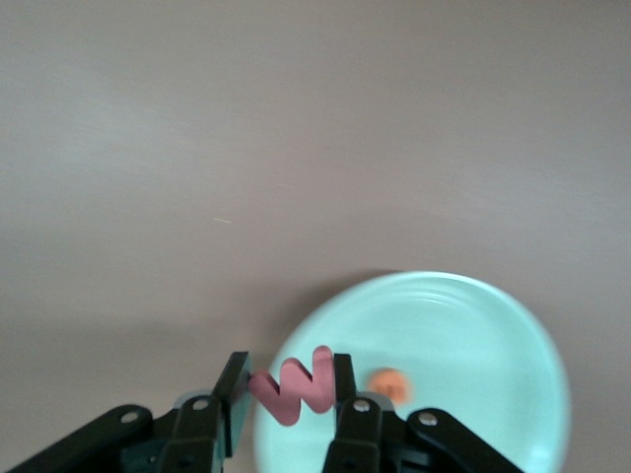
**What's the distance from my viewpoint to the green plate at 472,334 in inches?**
10.0in

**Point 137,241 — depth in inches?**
9.2in

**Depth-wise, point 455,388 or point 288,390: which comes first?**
Point 288,390

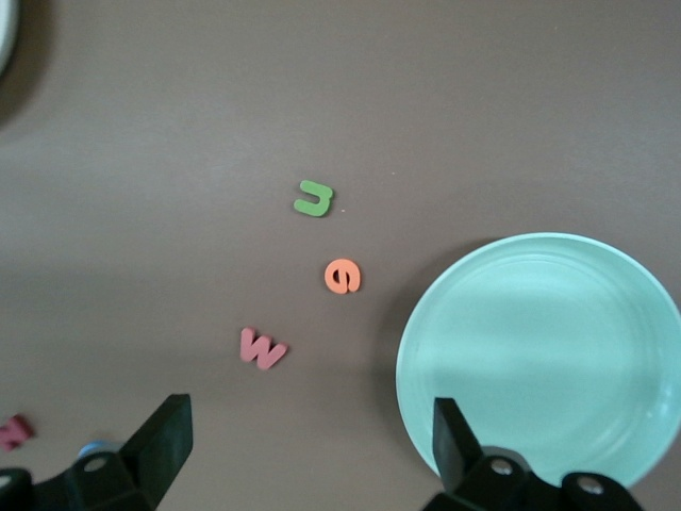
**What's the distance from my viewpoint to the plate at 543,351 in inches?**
11.8in

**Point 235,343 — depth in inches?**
12.5in

